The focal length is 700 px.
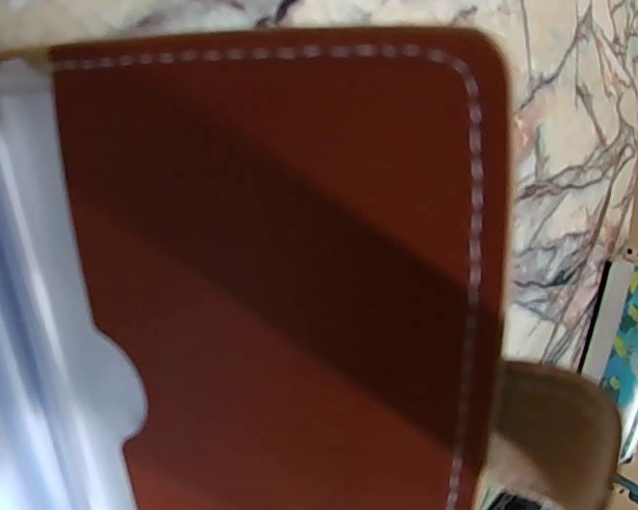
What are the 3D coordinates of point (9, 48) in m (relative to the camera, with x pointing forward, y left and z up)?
(0.098, 0.048, 0.033)

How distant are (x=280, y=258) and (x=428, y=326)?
2.0 cm

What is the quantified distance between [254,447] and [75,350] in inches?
1.25

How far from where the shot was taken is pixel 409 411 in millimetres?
89

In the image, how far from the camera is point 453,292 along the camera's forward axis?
0.267 ft

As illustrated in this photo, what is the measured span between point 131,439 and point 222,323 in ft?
0.100

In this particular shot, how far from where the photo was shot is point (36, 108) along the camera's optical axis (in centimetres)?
8.8

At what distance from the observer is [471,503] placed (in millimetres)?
93

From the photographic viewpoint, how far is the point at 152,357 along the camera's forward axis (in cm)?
9.9

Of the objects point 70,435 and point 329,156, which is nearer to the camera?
point 329,156

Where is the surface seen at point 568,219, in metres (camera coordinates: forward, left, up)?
(0.358, -0.138, 0.018)

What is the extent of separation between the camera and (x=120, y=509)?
0.376ft

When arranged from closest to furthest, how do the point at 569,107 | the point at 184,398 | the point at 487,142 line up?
the point at 487,142
the point at 184,398
the point at 569,107

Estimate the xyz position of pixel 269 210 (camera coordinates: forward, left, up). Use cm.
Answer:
(8.4, 0.6, 0.5)

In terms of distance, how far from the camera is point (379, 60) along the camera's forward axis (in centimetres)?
7.4

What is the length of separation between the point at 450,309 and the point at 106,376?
5.4 centimetres

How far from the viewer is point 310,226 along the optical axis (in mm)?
83

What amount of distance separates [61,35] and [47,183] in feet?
0.097

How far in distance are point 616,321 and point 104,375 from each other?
42.7cm

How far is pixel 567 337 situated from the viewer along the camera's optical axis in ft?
1.361

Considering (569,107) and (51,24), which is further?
(569,107)

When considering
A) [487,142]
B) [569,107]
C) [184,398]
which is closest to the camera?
[487,142]

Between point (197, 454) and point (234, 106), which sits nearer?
point (234, 106)
